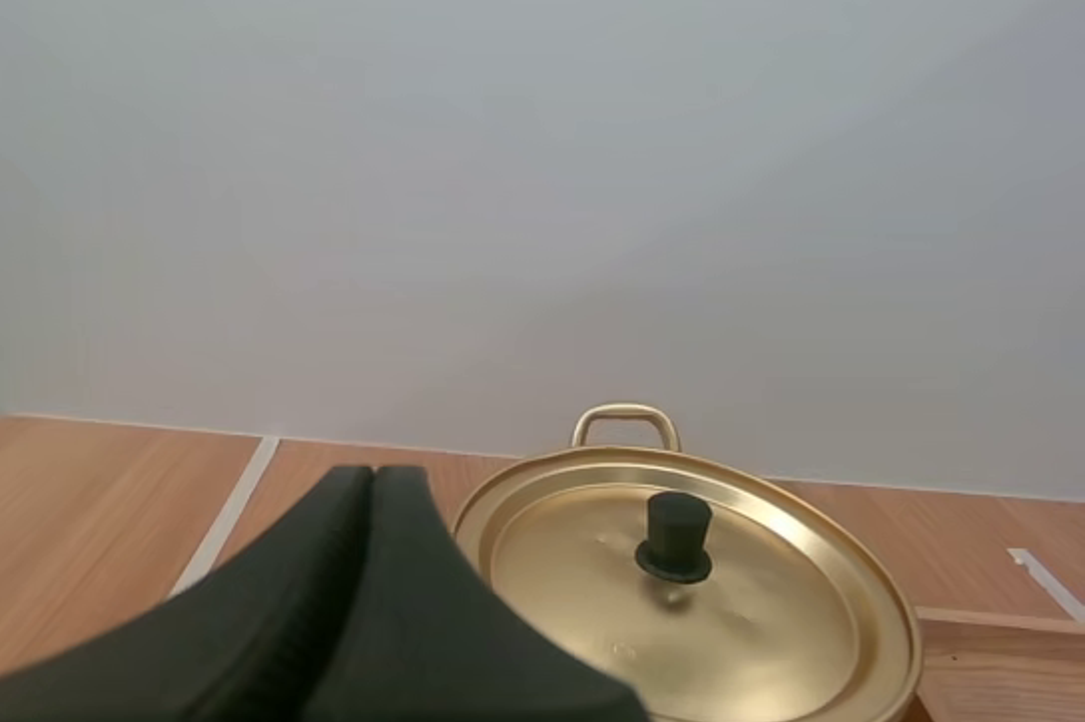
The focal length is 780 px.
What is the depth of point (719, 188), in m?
0.44
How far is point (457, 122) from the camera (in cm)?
44.2
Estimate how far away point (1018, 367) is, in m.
0.47
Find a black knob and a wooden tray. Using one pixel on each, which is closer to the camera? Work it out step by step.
Black knob: pixel (671, 555), depth ≈ 28.2 cm
Wooden tray: pixel (994, 717), depth ≈ 31.3 cm
Compare the depths: 28.2 < 31.3
Answer: black knob
